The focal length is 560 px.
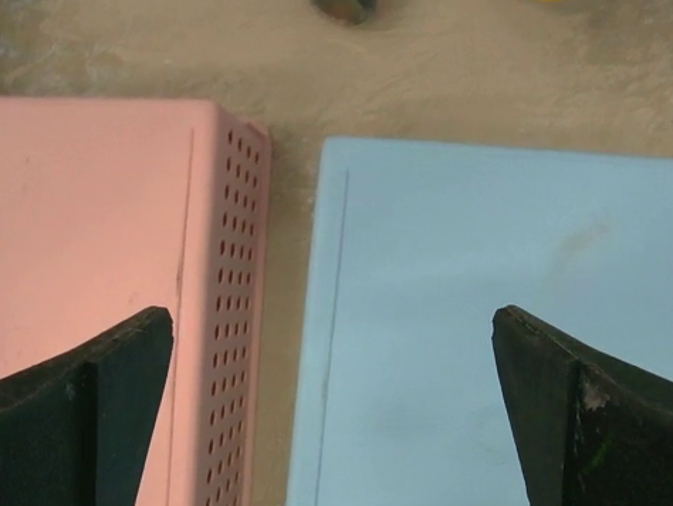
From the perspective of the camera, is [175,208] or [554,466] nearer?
[554,466]

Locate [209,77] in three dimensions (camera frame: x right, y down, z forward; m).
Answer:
(-0.084, -0.116, 0.368)

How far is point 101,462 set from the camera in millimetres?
105

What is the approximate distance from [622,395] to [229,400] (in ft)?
0.84

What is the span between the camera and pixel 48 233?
0.28 m

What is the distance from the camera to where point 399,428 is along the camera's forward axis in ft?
0.84

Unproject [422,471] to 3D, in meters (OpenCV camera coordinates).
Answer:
(0.039, 0.100, 0.254)

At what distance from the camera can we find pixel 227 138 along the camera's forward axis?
292 mm

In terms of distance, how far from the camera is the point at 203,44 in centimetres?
37.1

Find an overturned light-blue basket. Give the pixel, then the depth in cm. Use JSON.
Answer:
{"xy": [426, 351], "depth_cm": 25.8}

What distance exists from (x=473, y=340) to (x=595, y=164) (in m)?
0.10

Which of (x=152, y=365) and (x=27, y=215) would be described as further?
(x=27, y=215)

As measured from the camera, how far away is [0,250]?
0.28m

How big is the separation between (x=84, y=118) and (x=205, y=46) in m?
0.12

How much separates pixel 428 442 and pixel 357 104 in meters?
0.21

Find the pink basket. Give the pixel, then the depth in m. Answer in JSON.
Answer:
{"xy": [29, 280], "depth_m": 0.280}

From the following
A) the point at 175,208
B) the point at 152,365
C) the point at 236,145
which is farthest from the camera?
the point at 236,145

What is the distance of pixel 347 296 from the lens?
266 millimetres

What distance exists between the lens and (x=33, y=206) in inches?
11.16
